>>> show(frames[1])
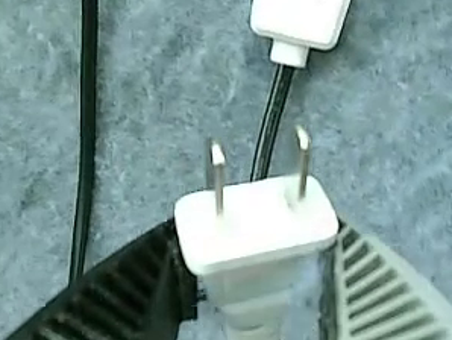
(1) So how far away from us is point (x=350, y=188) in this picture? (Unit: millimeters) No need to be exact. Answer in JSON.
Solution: {"result_mm": 231}
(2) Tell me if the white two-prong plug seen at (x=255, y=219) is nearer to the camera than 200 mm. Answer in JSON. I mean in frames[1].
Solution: {"result": true}
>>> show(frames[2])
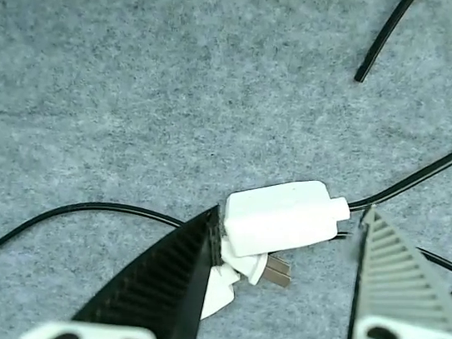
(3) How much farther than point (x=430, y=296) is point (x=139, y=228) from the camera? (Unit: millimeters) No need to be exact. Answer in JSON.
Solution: {"result_mm": 116}
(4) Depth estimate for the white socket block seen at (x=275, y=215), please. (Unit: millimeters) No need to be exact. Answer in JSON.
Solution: {"result_mm": 165}
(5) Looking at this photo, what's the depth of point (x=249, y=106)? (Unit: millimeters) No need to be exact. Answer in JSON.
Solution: {"result_mm": 169}
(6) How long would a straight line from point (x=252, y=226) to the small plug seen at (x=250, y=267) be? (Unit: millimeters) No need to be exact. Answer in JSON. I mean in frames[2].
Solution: {"result_mm": 23}
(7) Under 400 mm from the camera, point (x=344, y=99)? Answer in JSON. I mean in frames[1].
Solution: {"result": true}
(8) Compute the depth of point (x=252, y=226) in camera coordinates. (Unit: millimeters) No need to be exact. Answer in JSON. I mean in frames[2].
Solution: {"result_mm": 165}
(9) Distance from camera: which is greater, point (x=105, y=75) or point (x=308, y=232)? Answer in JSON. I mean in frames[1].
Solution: {"result": "point (x=105, y=75)"}
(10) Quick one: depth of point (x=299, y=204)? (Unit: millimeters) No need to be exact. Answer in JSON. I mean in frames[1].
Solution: {"result_mm": 112}
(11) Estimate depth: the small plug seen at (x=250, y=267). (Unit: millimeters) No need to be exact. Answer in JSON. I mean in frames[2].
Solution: {"result_mm": 175}
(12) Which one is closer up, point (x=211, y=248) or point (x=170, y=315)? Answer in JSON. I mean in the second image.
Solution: {"result": "point (x=170, y=315)"}
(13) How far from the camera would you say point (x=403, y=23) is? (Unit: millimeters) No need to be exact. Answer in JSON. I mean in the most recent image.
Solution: {"result_mm": 150}
